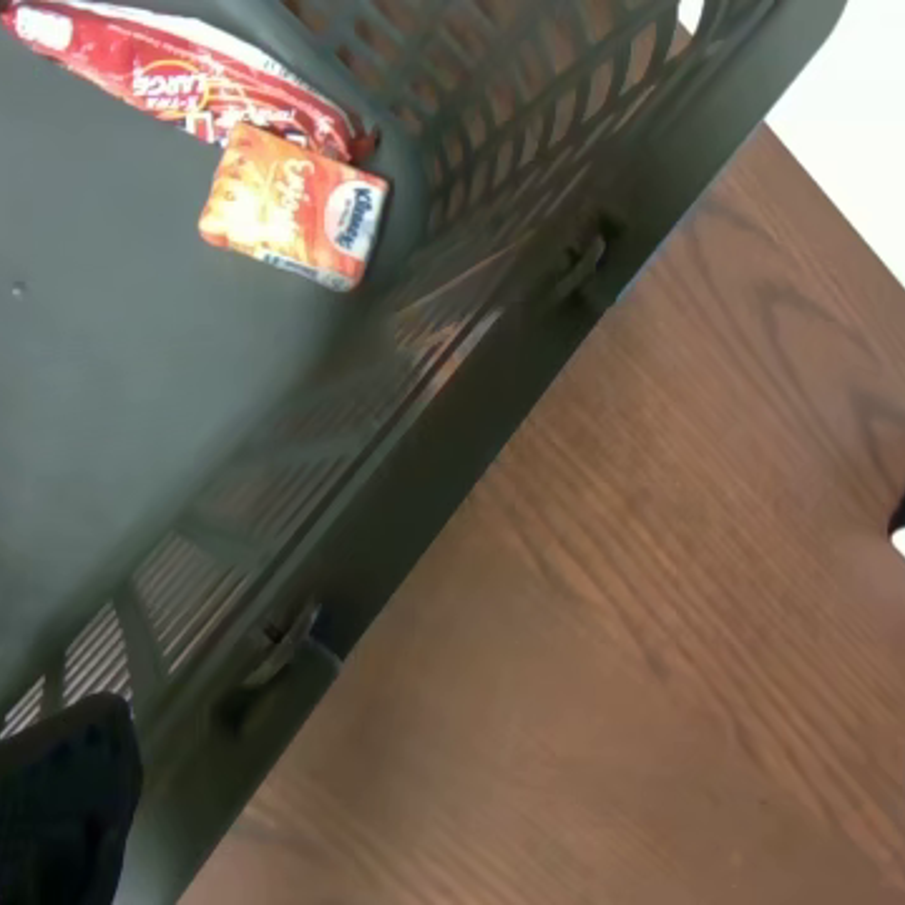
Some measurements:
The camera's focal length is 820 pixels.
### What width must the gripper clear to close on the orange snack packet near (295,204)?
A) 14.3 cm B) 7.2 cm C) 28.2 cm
B)

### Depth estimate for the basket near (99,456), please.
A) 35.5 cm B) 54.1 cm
A)

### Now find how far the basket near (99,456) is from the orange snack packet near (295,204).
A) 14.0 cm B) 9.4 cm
A)

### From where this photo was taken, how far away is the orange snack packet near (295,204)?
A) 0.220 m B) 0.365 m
B)

